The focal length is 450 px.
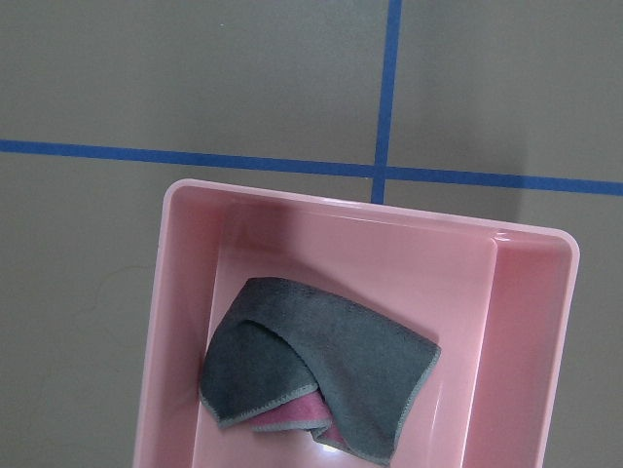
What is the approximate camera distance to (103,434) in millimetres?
389

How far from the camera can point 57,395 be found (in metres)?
0.39

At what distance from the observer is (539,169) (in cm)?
35.3

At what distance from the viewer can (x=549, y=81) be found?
1.145 feet

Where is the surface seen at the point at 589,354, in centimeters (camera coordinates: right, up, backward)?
(22.1, -9.7, -35.9)

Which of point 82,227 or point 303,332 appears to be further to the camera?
point 82,227

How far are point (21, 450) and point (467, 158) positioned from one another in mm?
457

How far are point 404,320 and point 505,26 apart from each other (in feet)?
0.80

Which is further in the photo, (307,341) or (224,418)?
(224,418)

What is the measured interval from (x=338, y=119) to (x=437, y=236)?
123 mm

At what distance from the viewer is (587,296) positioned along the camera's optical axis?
0.36 metres

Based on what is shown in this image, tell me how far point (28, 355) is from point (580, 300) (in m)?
0.46

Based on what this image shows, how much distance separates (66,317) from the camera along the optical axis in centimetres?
38.6

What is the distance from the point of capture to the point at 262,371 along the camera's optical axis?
34.8cm

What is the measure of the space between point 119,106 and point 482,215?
0.31 m

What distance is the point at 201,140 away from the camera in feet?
1.21

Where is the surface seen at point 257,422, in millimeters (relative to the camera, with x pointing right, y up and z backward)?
(-43, -150, -354)

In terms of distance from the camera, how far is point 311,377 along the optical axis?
1.116ft

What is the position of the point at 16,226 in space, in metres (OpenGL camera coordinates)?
(-0.254, 0.005, -0.385)

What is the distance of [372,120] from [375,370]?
20.0 cm

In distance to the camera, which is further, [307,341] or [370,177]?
[370,177]
